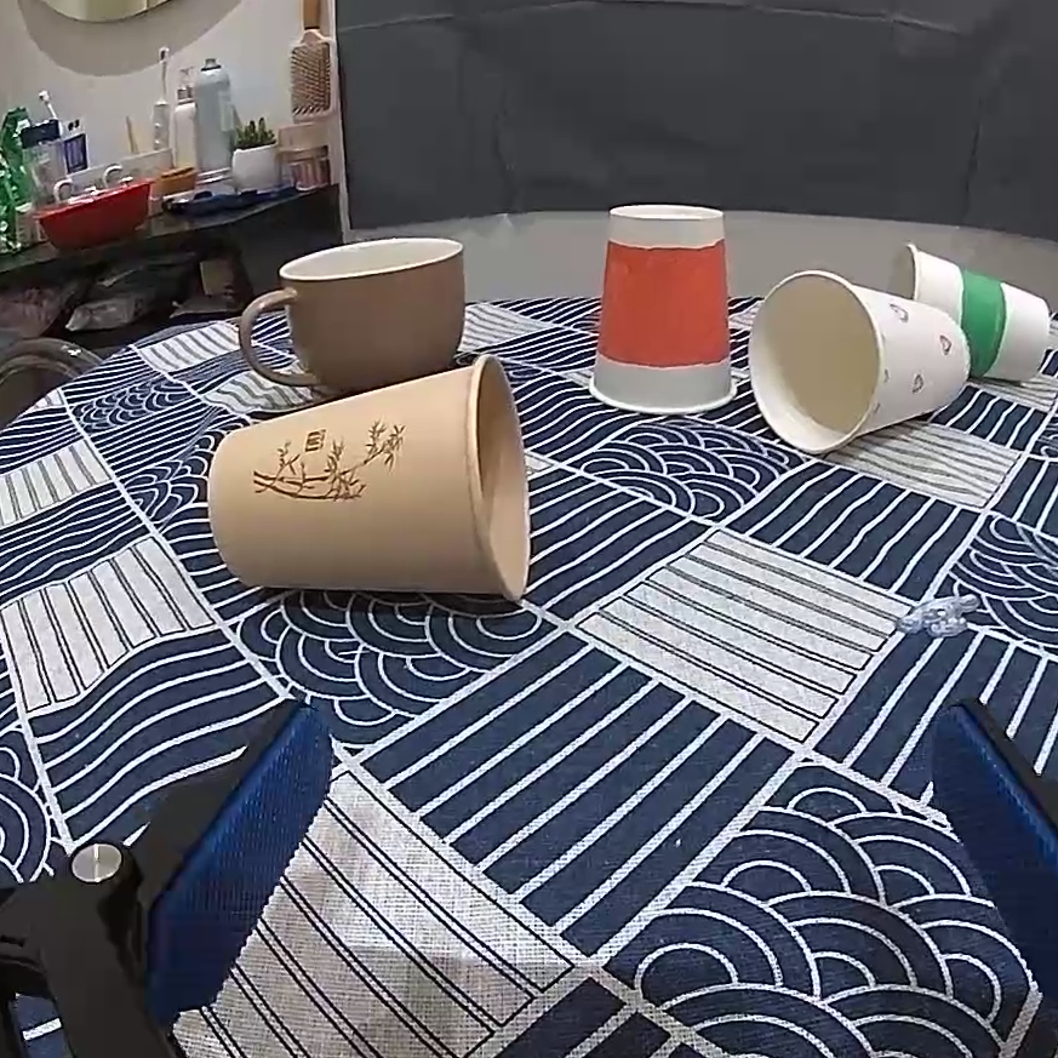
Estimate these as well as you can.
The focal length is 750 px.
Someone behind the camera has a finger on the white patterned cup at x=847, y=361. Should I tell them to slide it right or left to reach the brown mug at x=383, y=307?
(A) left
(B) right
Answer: A
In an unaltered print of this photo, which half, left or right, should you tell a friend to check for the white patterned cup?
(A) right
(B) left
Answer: A
